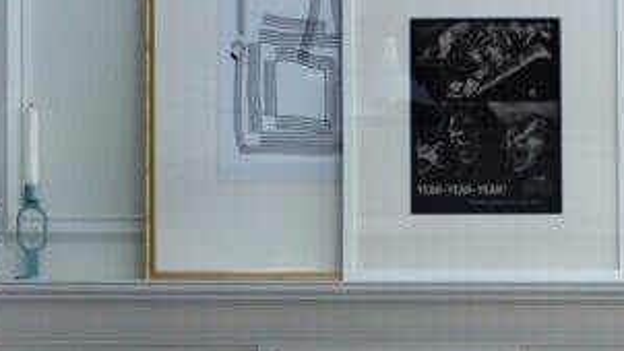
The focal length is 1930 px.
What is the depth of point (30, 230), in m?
3.47
